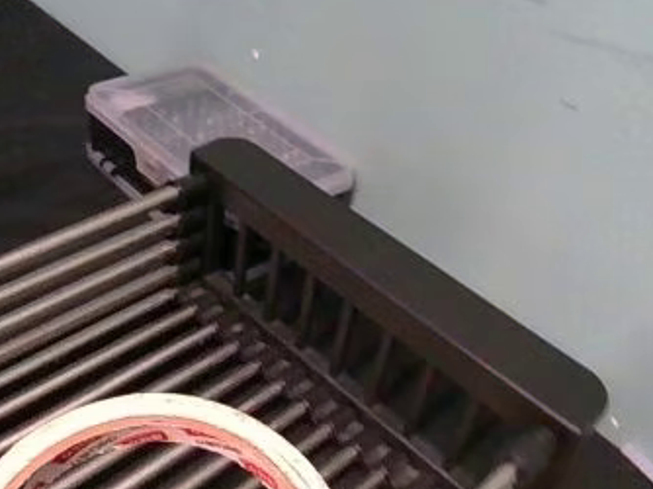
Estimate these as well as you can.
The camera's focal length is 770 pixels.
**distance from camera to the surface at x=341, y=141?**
45.8 centimetres or so.

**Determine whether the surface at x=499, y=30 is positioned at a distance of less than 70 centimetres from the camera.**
Yes.

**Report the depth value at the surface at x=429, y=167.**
About 41.3 centimetres.

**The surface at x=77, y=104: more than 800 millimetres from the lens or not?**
No.

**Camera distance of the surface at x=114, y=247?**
That's 35.1 centimetres.

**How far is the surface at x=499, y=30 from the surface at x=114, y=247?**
Roughly 19.9 centimetres in a straight line.

